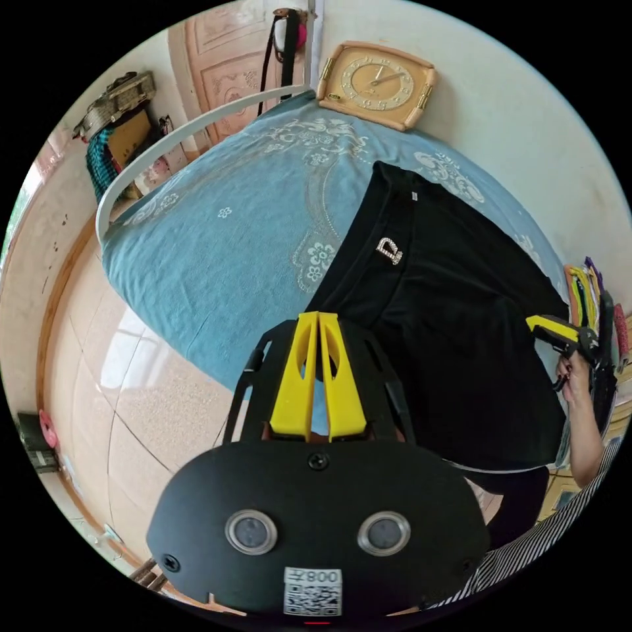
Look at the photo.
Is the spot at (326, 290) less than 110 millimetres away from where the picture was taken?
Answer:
Nope
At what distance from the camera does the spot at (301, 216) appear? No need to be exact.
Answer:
Around 240 millimetres.
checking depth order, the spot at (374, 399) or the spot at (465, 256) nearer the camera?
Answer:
The spot at (374, 399) is closest.
